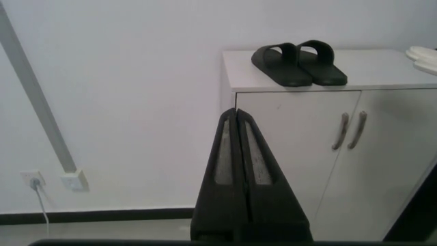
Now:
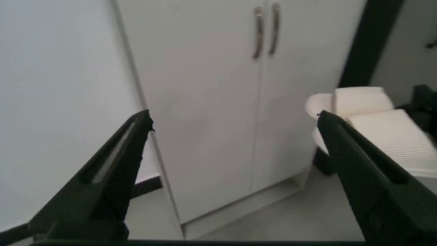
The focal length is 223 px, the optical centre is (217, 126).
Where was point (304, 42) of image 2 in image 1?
[385, 144]
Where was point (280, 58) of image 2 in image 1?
[357, 152]
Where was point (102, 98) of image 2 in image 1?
[200, 134]
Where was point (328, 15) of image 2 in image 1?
[416, 126]
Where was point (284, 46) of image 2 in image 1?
[364, 144]
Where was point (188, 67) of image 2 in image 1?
[277, 146]
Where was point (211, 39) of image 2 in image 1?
[301, 131]
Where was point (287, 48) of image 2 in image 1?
[366, 146]
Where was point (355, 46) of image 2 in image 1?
out of view
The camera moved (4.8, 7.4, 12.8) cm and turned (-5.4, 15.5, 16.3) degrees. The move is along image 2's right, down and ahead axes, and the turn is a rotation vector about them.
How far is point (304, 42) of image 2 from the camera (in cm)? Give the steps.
Same point in image 1: (385, 144)
Lens distortion: small
Corrected for the turn = (385, 144) rotated by (5.4, -15.5, -16.3) degrees = (302, 89)
Shift in y = 89 - 42 = 47 px
Pixels from centre = 89 - 126 = -37 px
Depth = (focal length × move down - pixels from centre × move ahead) / shift = (223 × 7.4 - (-37) × 12.8) / 47 = (1650.2 - (-473.6)) / 47 = 2123.8 / 47 = 45.2 cm
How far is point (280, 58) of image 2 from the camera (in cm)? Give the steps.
Same point in image 1: (357, 152)
Lens distortion: small
Corrected for the turn = (357, 152) rotated by (5.4, -15.5, -16.3) degrees = (283, 102)
Shift in y = 102 - 58 = 44 px
Pixels from centre = 102 - 126 = -24 px
Depth = (focal length × move down - pixels from centre × move ahead) / shift = (223 × 7.4 - (-24) × 12.8) / 44 = (1650.2 - (-307.2)) / 44 = 1957.4 / 44 = 44.5 cm
